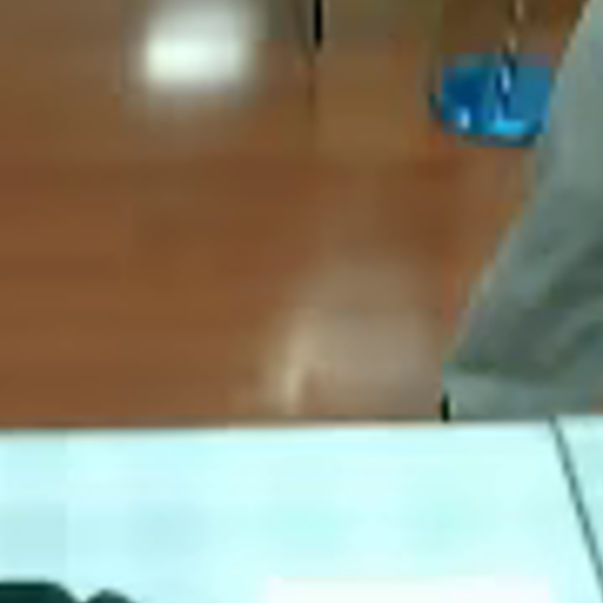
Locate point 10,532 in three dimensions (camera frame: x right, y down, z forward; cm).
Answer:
(-16.9, 13.4, 87.5)

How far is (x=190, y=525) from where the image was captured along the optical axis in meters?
0.887

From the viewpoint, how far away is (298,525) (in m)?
0.862

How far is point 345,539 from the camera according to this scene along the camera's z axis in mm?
854

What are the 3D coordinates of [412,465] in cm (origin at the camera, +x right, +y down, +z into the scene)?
(6.4, 9.6, 90.5)

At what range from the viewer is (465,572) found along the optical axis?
2.764 feet

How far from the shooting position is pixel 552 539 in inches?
34.25

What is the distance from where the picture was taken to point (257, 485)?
88.6cm

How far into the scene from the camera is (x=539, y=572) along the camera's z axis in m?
0.849

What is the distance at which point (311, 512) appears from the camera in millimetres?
869

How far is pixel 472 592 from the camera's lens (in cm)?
83.1
